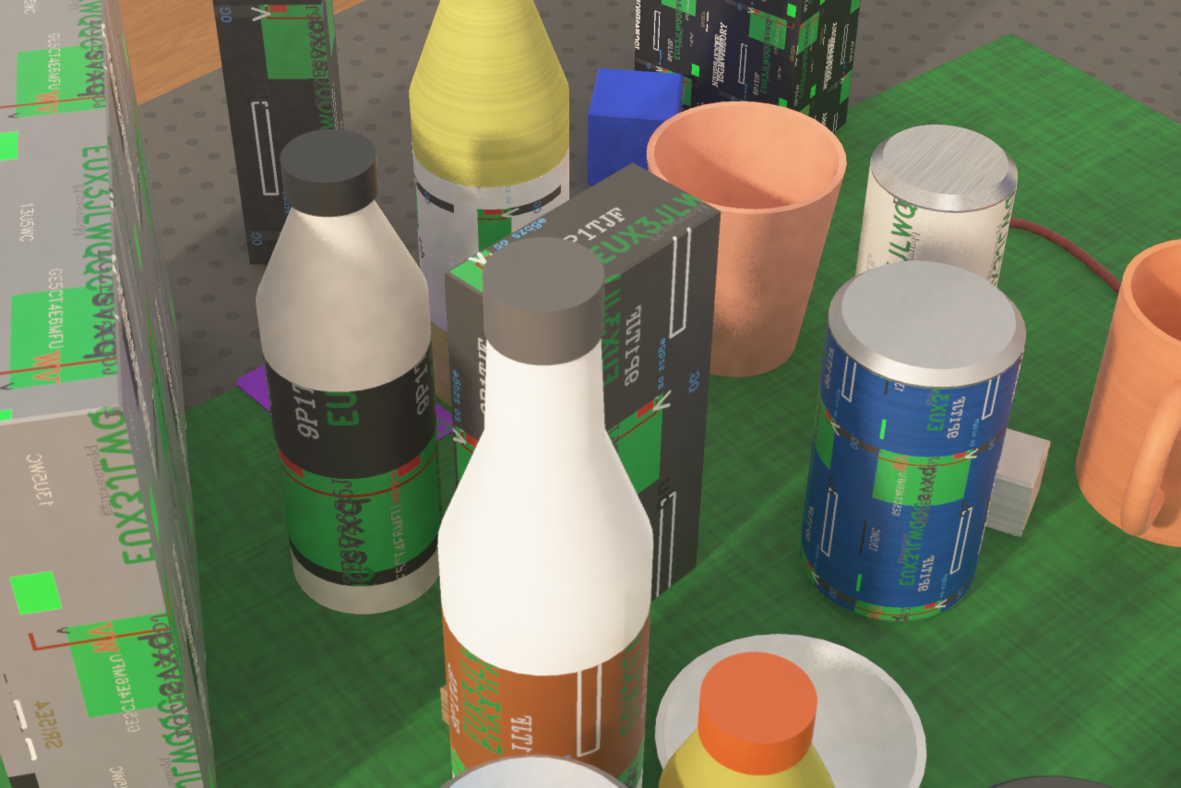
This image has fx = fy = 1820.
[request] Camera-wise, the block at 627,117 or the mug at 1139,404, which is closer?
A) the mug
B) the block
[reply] A
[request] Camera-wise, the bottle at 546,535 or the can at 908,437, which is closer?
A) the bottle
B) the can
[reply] A
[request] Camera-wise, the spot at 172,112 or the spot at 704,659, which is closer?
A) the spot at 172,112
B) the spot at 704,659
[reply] B
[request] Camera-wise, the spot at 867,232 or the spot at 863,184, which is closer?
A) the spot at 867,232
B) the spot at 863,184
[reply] A
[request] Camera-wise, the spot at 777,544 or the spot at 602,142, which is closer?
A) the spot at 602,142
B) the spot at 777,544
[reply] B
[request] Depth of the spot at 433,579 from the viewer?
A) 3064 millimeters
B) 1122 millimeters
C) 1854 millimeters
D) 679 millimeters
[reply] D
